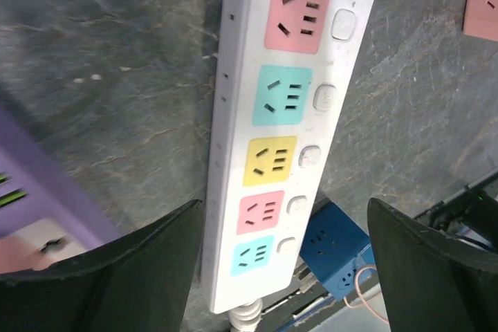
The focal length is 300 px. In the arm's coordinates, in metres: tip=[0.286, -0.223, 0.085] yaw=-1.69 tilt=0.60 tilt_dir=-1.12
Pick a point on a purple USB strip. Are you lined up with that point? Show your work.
Purple USB strip: pixel (54, 200)
Going straight down, the gripper lands at: (248, 164)
Gap right in the image ~ -0.095 m
Gap up in the image ~ 0.012 m (as if seen from straight overhead; perspective puts the point's pixel below the landing spot)
Image right, in the arm's axes = (cos(yaw), sin(yaw)) = (cos(-1.69), sin(-1.69)) = (-0.119, -0.993)
Image up, in the arm's axes = (-sin(yaw), cos(yaw)) = (0.993, -0.119)
Move = gap right * image right + gap up * image up = -0.095 * (-0.119, -0.993) + 0.012 * (0.993, -0.119) = (0.023, 0.093) m
Target = tip + move = (0.286, -0.223) + (0.023, 0.093) = (0.309, -0.130) m
Distance to move = sqrt(0.023**2 + 0.093**2) = 0.096 m
Lined up (within 0.02 m)? 0.096 >= 0.02, so no
